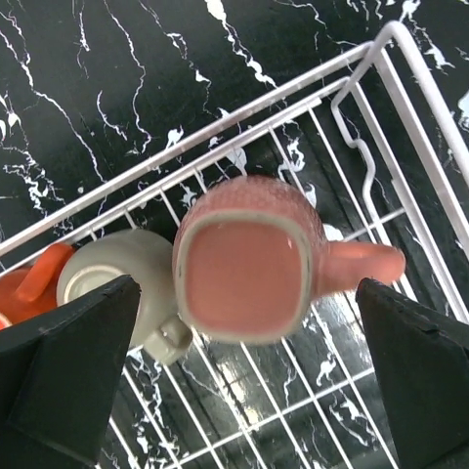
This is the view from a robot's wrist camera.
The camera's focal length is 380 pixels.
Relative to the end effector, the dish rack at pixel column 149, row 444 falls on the left.
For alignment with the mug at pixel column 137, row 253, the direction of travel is left.
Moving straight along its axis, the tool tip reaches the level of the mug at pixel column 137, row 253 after 43 mm.
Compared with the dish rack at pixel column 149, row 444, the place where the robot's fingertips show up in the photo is higher.
